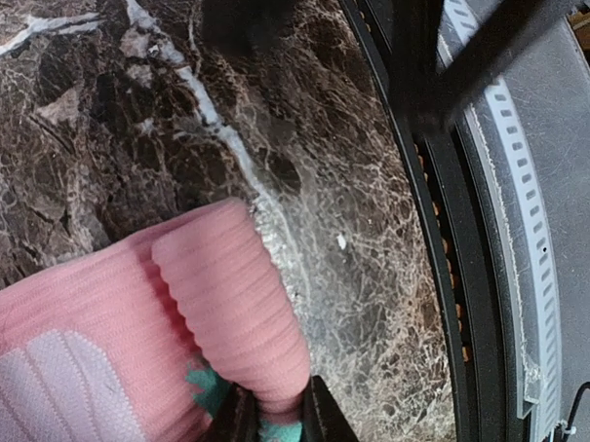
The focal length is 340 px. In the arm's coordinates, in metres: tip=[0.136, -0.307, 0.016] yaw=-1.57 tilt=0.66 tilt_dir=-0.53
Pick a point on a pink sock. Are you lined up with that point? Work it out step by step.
Pink sock: pixel (82, 352)
Where the gripper would land if it went straight down: (279, 390)
Offset right in the image ≈ -0.056 m
Offset up in the image ≈ 0.016 m
Image right, in the arm's axes = (cos(yaw), sin(yaw)) = (cos(-1.57), sin(-1.57)) = (0.001, -1.000)
Image up, in the arm's axes = (-sin(yaw), cos(yaw)) = (1.000, 0.001)
Move = offset right × image right + offset up × image up = -0.056 × (0.001, -1.000) + 0.016 × (1.000, 0.001) = (0.016, 0.056) m
New position = tip + move = (0.136, -0.307) + (0.016, 0.056) = (0.152, -0.251) m
Distance to move = √(0.016² + 0.056²) = 0.058 m
Lined up (within 0.02 m)? 0.058 ≥ 0.02, so no
